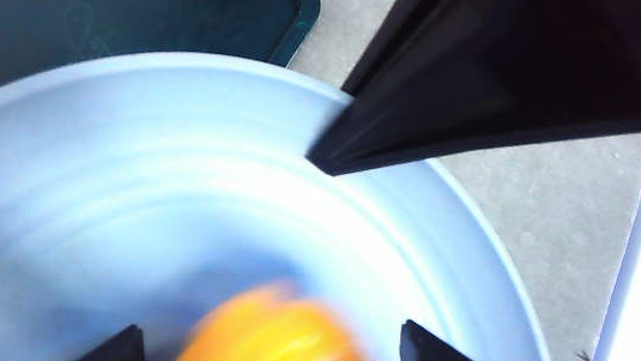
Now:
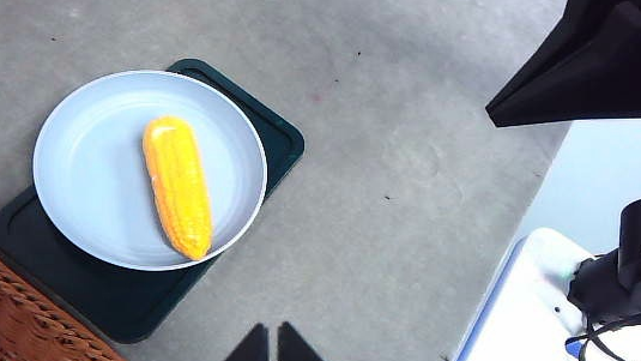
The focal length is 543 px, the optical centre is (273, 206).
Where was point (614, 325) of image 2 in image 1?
out of view
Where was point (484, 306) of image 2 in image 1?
[626, 255]
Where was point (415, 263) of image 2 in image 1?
[521, 197]
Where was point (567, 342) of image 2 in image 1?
out of view
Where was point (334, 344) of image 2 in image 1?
out of view
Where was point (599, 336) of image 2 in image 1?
out of view
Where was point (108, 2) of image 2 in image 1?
out of view
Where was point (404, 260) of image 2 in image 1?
[503, 195]
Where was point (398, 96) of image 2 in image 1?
out of view
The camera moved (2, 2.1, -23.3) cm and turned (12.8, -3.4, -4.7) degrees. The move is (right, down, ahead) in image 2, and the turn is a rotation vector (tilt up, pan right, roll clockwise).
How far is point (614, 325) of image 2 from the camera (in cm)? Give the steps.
In image 1: out of view, so can't triangulate
Estimated depth ≈ 50.9 cm
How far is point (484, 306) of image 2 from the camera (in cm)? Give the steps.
In image 1: (626, 255)
Lens distortion: small
Without the rotation = (626, 255) rotated by (-12.8, 3.4, 4.7) degrees = (684, 421)
Shift in x = 684 − 484 = 200 px
Pixels from centre = 684 − 273 = 411 px
Depth = (focal length × move right − pixels from centre × move ahead) / shift = (543 × 2 − 411 × (-23.3)) / 200 = (1086 − (-9576.3)) / 200 = 10662.3 / 200 = 53.3 cm
